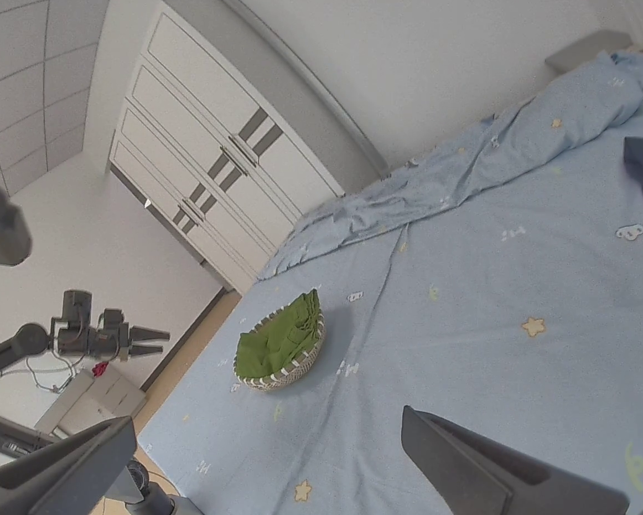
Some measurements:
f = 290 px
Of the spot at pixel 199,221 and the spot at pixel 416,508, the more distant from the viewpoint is the spot at pixel 199,221.
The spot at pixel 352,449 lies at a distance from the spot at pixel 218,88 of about 67 inches.
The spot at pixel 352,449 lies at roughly 16 inches from the camera.
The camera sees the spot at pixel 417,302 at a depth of 23 inches.
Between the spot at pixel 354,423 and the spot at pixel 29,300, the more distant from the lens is the spot at pixel 29,300.
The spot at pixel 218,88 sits 55 inches from the camera.
